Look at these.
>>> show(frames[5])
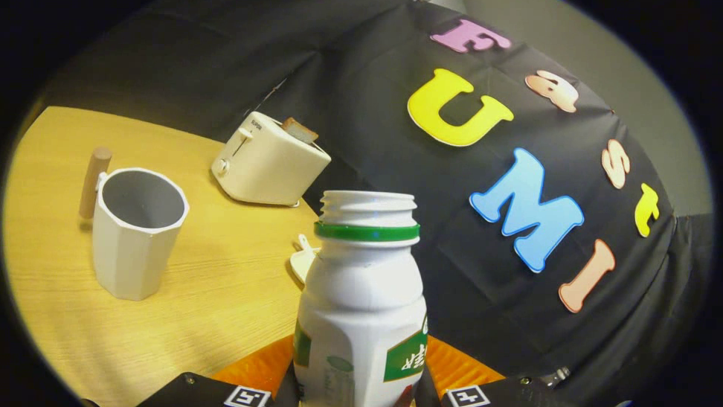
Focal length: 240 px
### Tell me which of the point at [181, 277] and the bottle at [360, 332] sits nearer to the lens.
the bottle at [360, 332]

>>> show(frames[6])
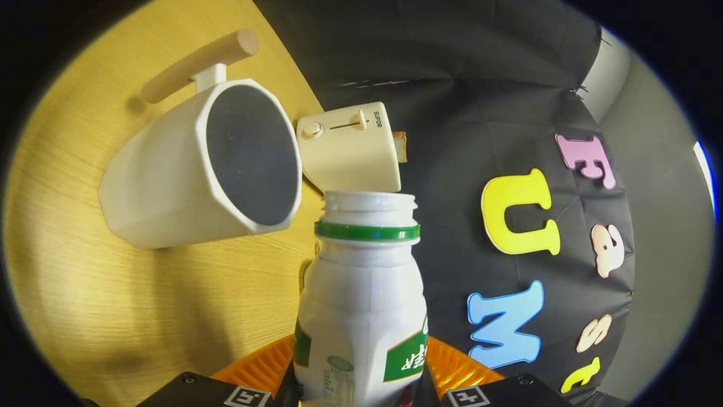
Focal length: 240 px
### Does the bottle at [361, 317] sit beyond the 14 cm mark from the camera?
no

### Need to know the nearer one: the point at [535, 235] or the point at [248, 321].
the point at [248, 321]

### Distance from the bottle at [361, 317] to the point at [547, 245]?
81.5 cm

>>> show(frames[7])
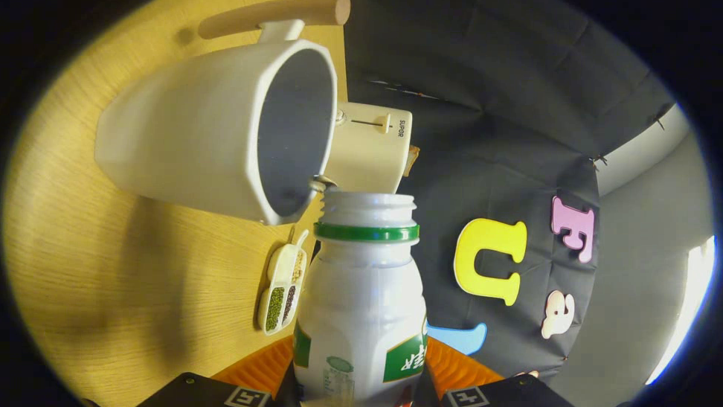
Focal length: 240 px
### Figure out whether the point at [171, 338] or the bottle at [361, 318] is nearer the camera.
the bottle at [361, 318]

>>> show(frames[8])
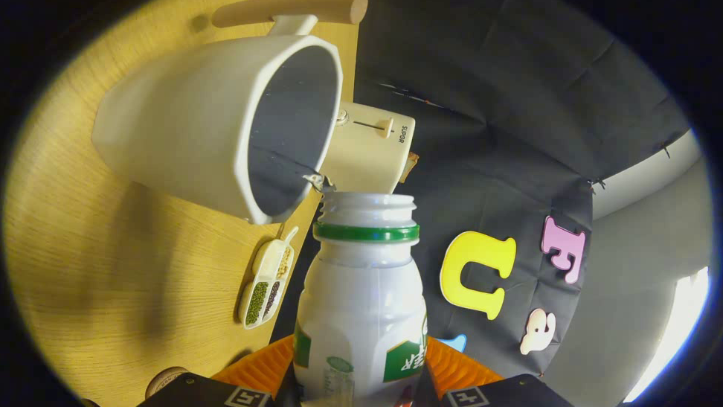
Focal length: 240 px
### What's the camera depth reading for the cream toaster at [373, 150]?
38.0 cm

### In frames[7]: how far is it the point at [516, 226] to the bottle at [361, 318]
87.4 cm

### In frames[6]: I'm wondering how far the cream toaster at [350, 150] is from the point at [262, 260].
23.9 cm

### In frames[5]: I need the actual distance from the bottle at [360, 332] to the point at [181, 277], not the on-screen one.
26.2 cm

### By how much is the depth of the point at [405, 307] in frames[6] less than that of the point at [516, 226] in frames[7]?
66.9 cm

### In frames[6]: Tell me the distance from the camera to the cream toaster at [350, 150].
39.7 cm

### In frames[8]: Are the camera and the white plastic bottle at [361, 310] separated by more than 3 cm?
yes

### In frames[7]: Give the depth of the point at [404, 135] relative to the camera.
40.2 cm

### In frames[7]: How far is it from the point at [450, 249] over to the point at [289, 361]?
69.7 cm

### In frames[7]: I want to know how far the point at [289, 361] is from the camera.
9.0 cm

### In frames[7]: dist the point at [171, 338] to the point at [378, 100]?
99.9 cm

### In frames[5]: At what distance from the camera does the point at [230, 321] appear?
21.4 cm

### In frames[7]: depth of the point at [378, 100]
89.3 cm

